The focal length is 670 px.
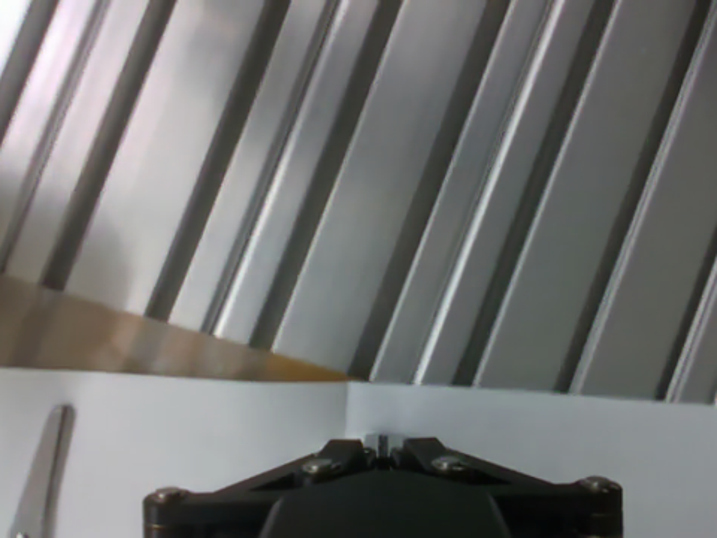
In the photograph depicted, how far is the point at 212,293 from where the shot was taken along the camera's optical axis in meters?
0.26

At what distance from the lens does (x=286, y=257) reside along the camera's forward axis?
0.26m

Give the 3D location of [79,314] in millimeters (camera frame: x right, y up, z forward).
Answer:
(-103, -17, 259)

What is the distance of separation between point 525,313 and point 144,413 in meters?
0.15

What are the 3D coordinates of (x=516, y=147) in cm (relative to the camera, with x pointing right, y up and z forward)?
(6.3, 4.8, 26.4)

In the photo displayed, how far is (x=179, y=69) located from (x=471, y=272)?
136 mm

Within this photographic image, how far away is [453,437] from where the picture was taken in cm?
26.2

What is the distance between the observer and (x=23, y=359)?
10.18 inches

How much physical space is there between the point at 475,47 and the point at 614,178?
0.08 meters

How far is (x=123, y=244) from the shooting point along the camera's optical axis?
26.0 centimetres

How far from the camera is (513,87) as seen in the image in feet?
0.86

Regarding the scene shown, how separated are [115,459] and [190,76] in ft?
0.48

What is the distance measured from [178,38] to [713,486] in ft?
0.90

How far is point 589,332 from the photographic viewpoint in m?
0.27

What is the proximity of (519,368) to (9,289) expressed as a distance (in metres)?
0.20

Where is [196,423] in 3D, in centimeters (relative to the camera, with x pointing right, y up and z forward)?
(-6.1, -5.8, 26.0)

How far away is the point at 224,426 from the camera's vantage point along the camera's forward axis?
0.26m

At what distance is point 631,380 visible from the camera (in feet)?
0.87
